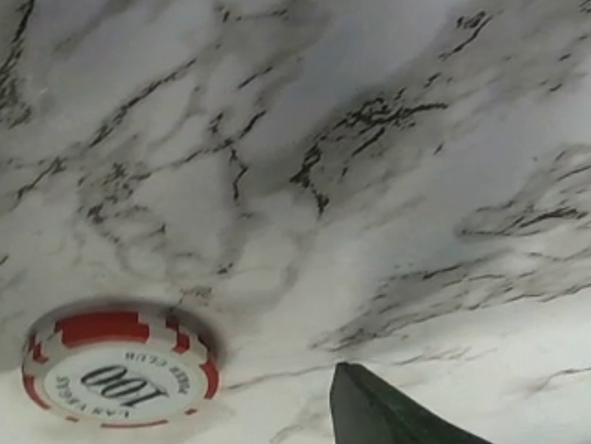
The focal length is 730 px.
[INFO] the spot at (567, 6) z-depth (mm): 96
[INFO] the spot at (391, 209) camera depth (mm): 121
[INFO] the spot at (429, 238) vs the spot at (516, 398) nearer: spot at (429, 238)
